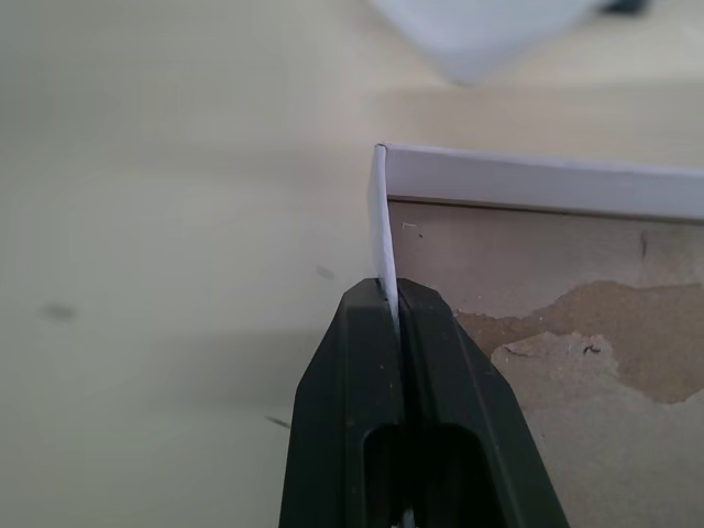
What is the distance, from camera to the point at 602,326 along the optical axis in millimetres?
110

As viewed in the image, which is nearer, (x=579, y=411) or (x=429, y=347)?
(x=429, y=347)

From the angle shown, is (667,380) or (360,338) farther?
(667,380)

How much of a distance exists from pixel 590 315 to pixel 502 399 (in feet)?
0.211

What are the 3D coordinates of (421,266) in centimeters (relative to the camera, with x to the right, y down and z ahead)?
(1.9, 0.1, 10.9)

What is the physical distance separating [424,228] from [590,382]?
0.054m

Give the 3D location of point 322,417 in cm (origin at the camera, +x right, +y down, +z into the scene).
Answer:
(-0.3, 2.1, 6.0)

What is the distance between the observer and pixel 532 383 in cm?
10.1

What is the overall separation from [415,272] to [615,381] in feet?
0.179

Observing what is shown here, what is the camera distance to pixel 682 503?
0.310 feet

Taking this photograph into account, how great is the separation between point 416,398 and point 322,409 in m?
0.014

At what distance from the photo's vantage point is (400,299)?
78 mm

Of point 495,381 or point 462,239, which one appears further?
point 462,239

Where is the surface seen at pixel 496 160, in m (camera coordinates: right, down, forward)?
(0.036, -0.025, 0.102)

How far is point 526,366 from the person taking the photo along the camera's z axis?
103 mm

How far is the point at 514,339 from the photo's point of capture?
106mm

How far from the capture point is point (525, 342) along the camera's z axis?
106 mm

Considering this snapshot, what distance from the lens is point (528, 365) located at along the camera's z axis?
4.05 inches

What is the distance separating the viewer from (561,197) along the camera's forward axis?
0.383 ft

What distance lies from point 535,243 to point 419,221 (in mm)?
34

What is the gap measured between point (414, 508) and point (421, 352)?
0.023 metres
